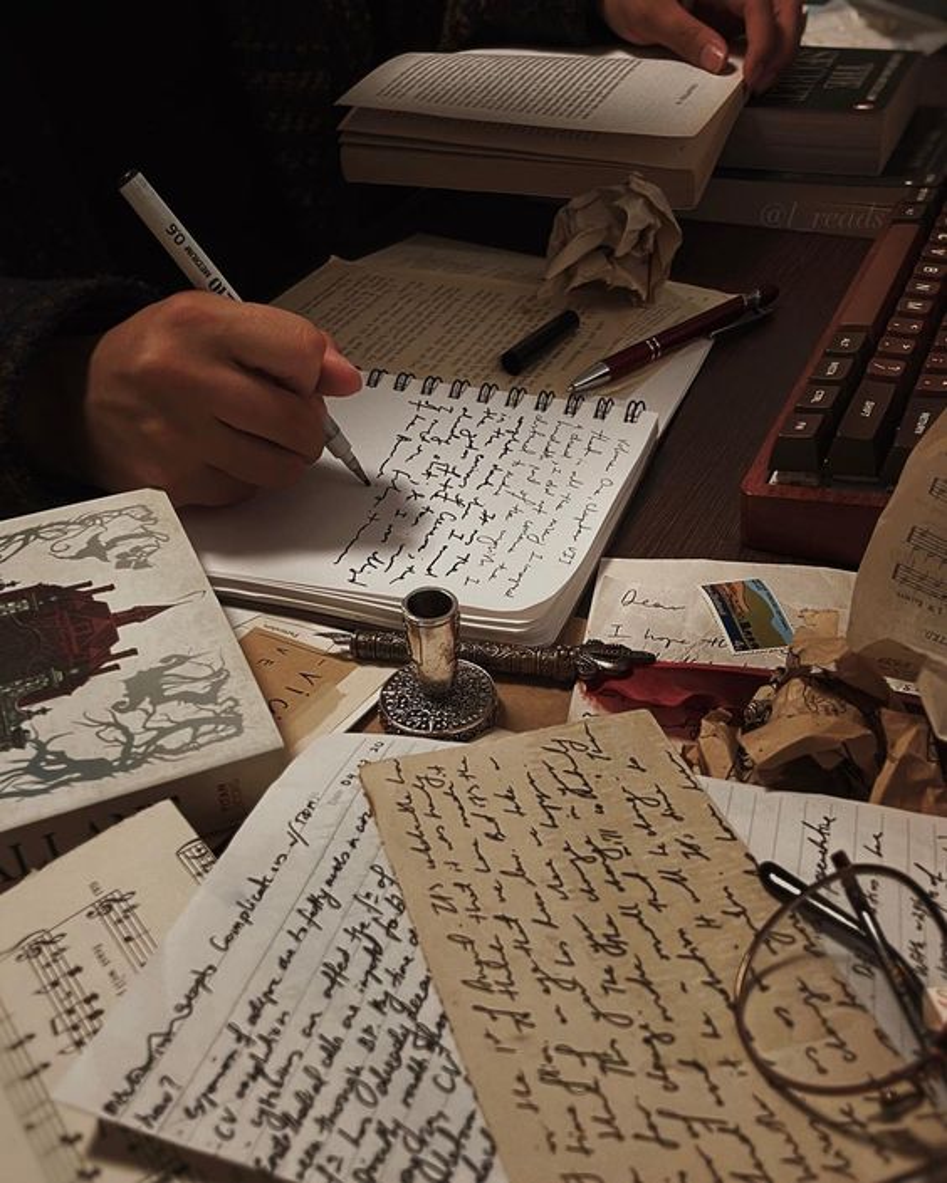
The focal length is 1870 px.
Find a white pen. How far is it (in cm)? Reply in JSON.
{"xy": [207, 281], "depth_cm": 63.4}
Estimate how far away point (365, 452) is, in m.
0.630
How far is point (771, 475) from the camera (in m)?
0.585
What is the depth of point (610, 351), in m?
0.695
